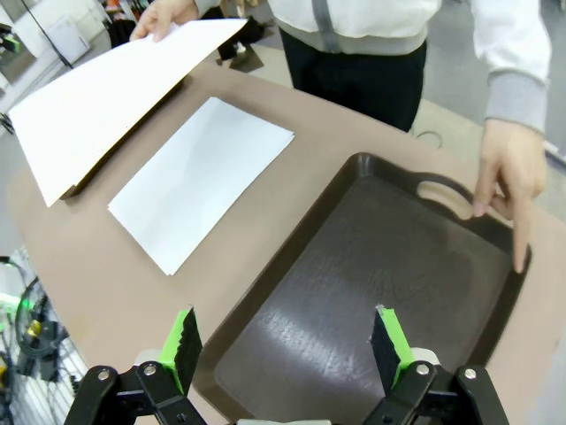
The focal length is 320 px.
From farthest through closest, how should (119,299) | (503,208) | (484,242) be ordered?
(119,299) → (484,242) → (503,208)

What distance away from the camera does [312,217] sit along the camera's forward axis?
414 mm

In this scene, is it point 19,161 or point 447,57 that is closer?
point 447,57

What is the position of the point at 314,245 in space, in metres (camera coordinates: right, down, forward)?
(0.041, 0.035, 0.414)

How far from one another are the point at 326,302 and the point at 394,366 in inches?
10.65

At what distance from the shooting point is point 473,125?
1.520 metres

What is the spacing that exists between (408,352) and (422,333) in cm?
26.7

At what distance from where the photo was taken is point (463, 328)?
1.069 feet

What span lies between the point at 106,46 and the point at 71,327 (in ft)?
11.645

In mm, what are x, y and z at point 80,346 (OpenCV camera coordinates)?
(-333, 209, 419)

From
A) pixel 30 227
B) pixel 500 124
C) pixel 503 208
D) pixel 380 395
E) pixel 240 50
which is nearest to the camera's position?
pixel 500 124

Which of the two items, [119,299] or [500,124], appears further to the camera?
[119,299]

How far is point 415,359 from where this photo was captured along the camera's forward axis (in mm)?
106

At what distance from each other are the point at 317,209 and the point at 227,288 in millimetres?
160

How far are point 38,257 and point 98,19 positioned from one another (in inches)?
149.90

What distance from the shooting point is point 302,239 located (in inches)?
16.15

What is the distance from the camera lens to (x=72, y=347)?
22.86 inches

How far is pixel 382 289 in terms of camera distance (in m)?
0.370

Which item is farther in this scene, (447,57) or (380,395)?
(447,57)

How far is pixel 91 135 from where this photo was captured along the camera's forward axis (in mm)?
290

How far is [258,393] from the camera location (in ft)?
1.122

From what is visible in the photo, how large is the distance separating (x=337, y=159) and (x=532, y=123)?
289 mm

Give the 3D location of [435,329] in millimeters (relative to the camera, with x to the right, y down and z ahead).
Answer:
(182, 132, 334)
